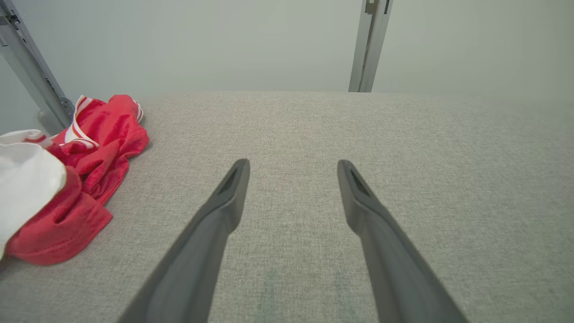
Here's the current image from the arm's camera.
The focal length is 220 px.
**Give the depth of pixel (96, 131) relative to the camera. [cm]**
27.3 cm

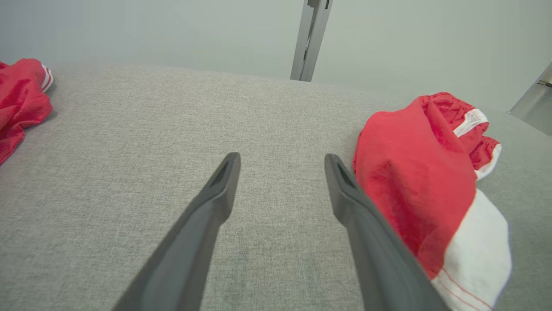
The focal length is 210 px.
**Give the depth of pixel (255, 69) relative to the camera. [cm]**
66.3 cm

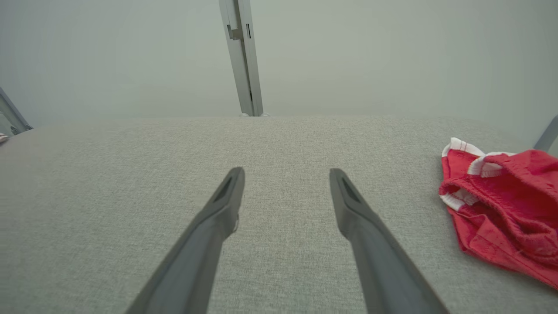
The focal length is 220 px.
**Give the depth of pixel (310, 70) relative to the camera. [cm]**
62.2 cm

